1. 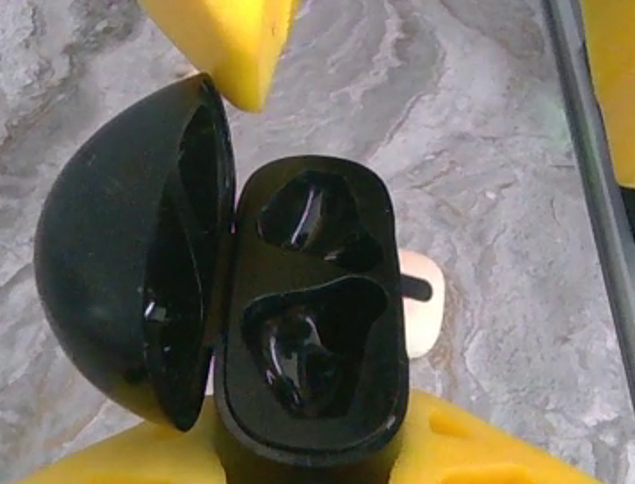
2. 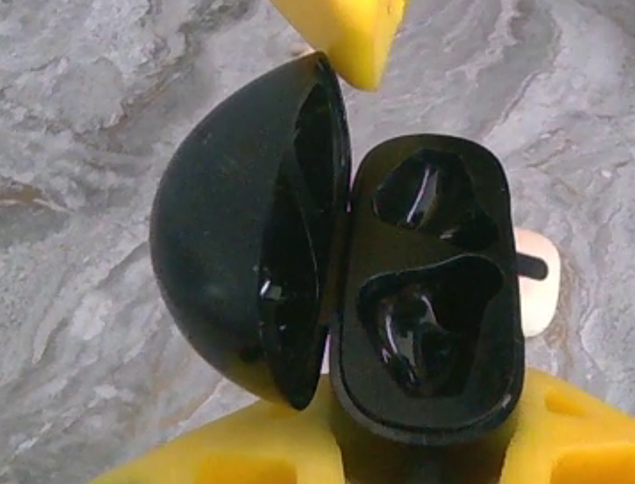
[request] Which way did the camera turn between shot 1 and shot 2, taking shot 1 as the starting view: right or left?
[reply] Left.
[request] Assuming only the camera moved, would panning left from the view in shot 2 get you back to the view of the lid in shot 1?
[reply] No.
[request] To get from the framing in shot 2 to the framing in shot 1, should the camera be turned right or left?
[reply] Right.
